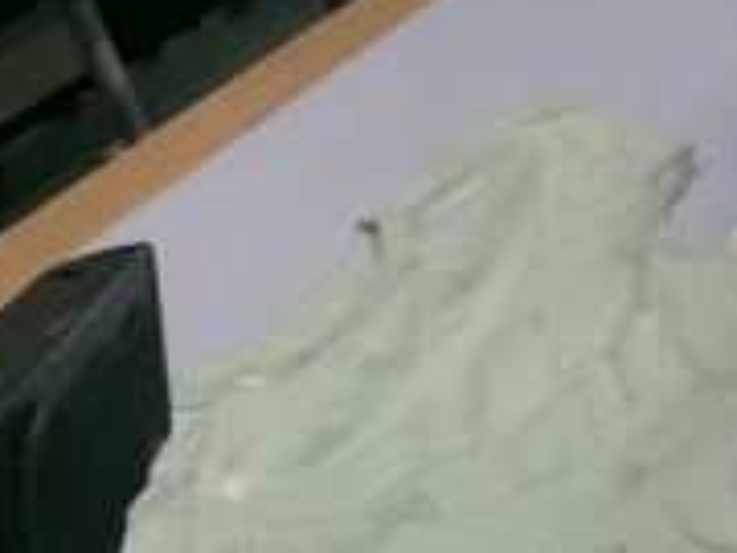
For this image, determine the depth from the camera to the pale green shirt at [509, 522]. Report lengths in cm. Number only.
22.2
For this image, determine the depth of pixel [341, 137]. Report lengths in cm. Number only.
42.3
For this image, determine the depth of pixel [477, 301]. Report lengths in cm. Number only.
30.3
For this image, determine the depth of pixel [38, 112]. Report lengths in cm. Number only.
191.3
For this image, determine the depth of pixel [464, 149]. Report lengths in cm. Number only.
38.4
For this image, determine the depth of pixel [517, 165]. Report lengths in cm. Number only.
36.4
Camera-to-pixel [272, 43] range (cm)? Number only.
237.6
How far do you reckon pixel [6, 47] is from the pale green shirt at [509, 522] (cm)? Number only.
175.7
